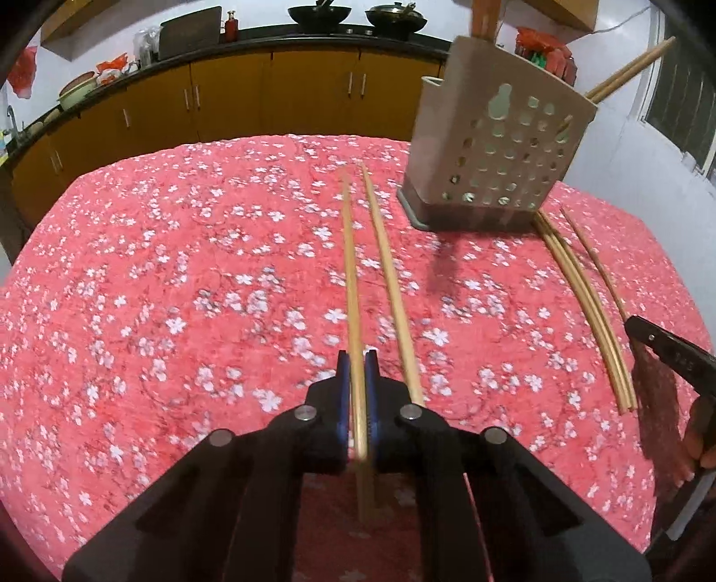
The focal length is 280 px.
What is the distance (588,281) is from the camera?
0.189 meters

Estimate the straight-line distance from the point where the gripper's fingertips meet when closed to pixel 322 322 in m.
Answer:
0.029

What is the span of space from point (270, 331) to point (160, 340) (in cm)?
6.7

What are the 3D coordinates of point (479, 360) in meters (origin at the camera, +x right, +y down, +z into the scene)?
(0.068, 0.038, 0.139)

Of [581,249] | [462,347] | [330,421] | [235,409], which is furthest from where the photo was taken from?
[581,249]

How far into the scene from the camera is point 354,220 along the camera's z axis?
0.653 ft

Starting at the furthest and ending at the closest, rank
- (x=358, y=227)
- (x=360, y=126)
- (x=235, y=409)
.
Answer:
(x=360, y=126), (x=358, y=227), (x=235, y=409)

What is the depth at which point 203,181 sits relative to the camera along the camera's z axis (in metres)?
0.218

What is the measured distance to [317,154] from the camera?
0.857 ft

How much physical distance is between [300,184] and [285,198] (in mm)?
24

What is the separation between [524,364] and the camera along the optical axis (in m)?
0.139

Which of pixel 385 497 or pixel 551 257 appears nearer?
pixel 385 497

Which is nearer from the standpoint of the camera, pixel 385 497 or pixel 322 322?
pixel 385 497

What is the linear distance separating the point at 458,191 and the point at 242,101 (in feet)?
4.141

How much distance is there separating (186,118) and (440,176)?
1383 mm

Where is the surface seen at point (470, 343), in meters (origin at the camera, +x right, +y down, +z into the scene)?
(0.065, 0.029, 0.145)

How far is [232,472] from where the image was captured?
0.056 m

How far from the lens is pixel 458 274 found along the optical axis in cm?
17.7

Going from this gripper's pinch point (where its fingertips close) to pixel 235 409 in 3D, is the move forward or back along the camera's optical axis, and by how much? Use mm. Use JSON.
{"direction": "back", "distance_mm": 20}

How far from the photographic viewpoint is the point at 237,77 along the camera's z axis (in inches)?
33.45

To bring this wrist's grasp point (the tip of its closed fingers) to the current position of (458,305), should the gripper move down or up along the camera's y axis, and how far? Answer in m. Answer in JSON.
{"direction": "up", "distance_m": 0.027}

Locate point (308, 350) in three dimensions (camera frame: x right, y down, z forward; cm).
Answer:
(-2.4, 2.9, 13.4)

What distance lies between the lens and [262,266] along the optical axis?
163mm

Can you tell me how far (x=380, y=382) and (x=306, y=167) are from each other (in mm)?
217

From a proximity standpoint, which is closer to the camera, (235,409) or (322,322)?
(235,409)

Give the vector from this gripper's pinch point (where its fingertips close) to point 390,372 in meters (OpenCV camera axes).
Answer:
(0.017, 0.005, 0.001)

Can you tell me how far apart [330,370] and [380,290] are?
0.058m
